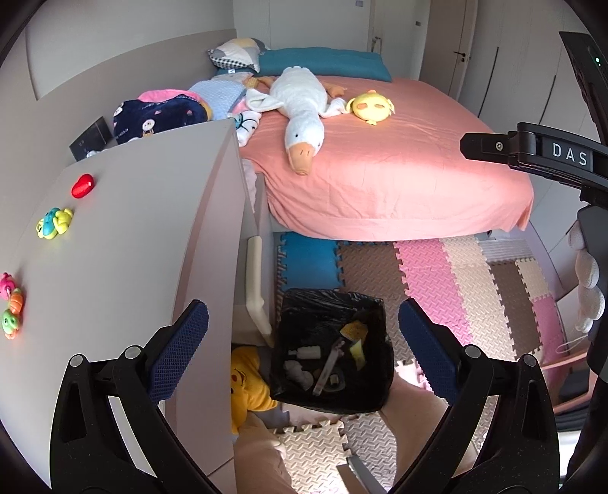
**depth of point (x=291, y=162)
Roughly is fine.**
Approx. 0.70 m

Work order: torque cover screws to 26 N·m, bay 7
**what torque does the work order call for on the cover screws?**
26 N·m

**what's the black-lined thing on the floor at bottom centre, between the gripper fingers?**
a trash bin

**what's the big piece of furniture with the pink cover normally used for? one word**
Sleeping

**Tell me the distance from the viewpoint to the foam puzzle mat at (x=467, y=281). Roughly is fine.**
Approx. 0.95 m

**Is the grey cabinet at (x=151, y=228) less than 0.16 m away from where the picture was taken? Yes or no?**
No

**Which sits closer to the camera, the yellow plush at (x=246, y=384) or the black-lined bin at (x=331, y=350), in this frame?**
The yellow plush

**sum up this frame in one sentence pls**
A bedroom seen past a black gripper, with a pink-covered bed holding plush toys, a grey surface with small toys on the left, and a black-lined bin on a foam-tiled floor.

